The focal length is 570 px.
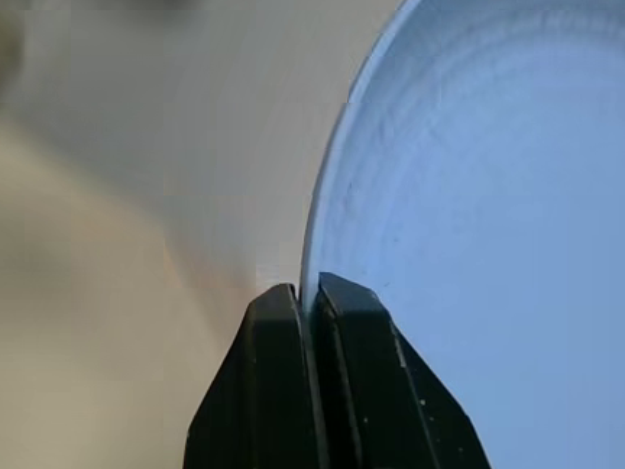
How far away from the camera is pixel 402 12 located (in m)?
0.11

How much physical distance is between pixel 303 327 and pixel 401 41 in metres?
0.06

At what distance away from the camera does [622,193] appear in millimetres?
150

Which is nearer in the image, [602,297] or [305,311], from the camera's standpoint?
[305,311]

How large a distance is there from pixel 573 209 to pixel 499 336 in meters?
0.04

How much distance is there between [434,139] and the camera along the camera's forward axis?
127mm

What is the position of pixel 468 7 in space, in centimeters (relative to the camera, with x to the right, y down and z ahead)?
(3.1, -4.6, 12.3)

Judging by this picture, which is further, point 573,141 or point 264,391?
point 573,141

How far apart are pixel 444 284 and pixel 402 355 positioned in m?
0.06

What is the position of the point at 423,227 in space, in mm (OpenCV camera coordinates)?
(23, -1, 124)

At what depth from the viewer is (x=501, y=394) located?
0.415 feet

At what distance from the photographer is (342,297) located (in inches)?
3.24

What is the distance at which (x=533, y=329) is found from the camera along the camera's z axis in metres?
0.13

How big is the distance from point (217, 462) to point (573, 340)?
0.10 m

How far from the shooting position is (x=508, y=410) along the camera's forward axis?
127mm

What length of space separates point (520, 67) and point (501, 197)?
0.03 m

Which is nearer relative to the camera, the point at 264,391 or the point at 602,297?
the point at 264,391

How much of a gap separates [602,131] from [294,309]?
10.7 cm

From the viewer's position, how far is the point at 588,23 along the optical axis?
0.14 metres

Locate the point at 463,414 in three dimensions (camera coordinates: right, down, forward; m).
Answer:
(0.018, 0.021, 0.068)

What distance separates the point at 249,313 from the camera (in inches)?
3.04
